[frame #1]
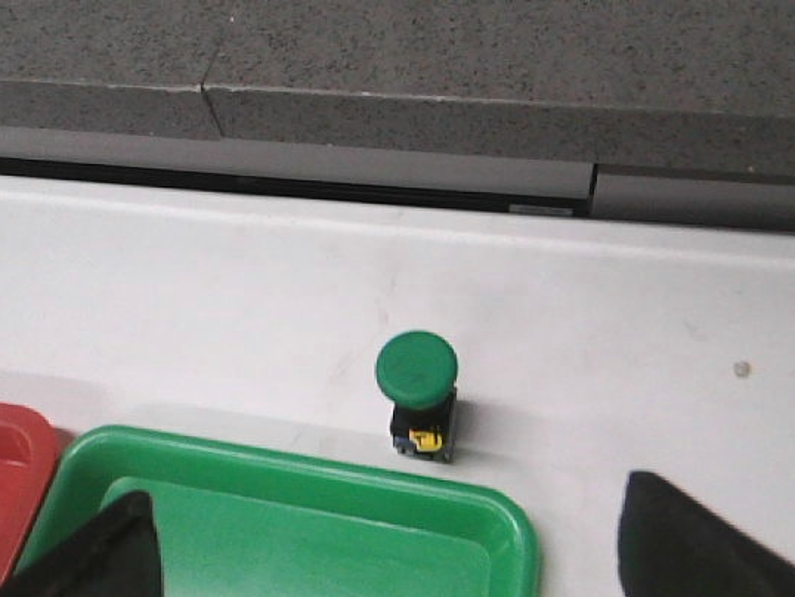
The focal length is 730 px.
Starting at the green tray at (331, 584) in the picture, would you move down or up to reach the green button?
up

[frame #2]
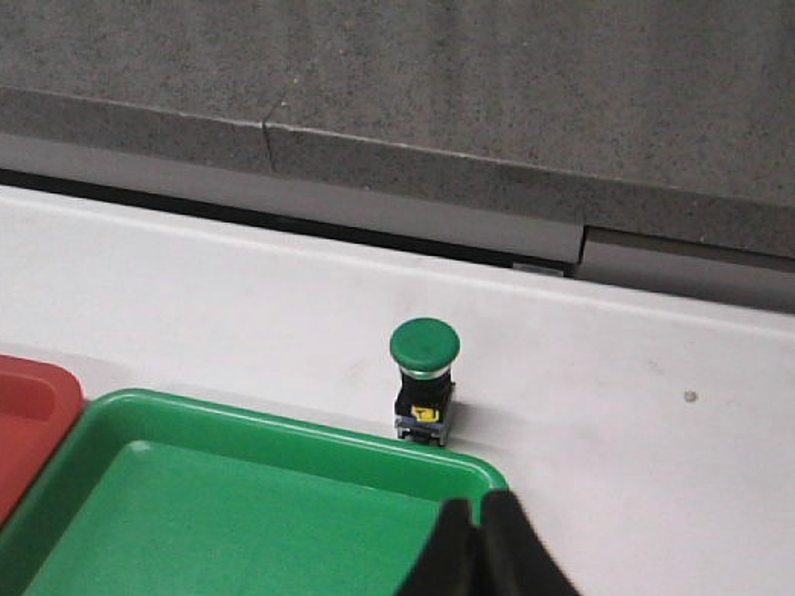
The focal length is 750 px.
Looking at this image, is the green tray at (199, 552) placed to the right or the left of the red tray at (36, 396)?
right

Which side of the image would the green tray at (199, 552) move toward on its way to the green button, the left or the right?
right

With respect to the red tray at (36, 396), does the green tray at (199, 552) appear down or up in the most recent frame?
down

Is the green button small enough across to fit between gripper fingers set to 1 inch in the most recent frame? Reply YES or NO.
NO

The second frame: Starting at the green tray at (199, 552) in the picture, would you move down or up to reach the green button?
up

